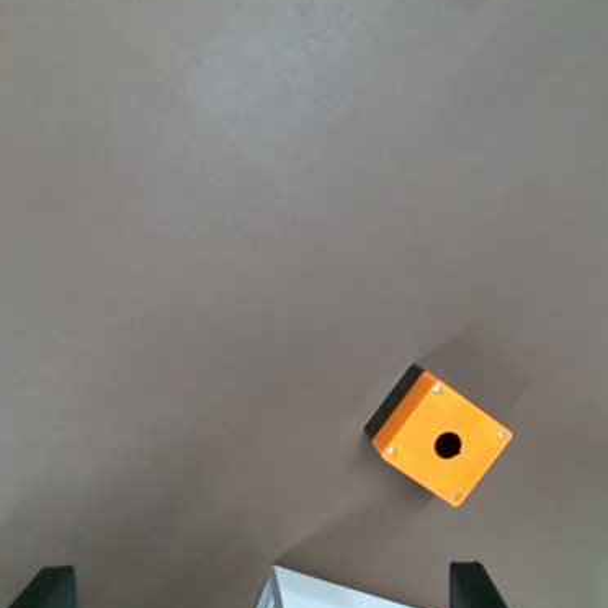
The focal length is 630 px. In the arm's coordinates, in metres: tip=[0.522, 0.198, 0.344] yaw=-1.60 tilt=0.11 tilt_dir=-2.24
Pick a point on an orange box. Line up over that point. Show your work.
Orange box: pixel (429, 432)
Where the gripper would land: (246, 341)
Gap right in the picture ~ 0.133 m
Gap up in the picture ~ -0.062 m
Picture right, in the arm's axes = (cos(yaw), sin(yaw)) = (cos(-1.60), sin(-1.60)) = (-0.029, -1.000)
Picture up, in the arm's axes = (-sin(yaw), cos(yaw)) = (1.000, -0.029)
Move = gap right * picture right + gap up * picture up = 0.133 * (-0.029, -1.000) + (-0.062) * (1.000, -0.029) = (-0.066, -0.131) m
New position = tip + move = (0.522, 0.198) + (-0.066, -0.131) = (0.456, 0.067) m
Length of the move = sqrt((-0.066)**2 + (-0.131)**2) = 0.147 m
Already lined up (within 0.02 m)? 0.147 >= 0.02, so no
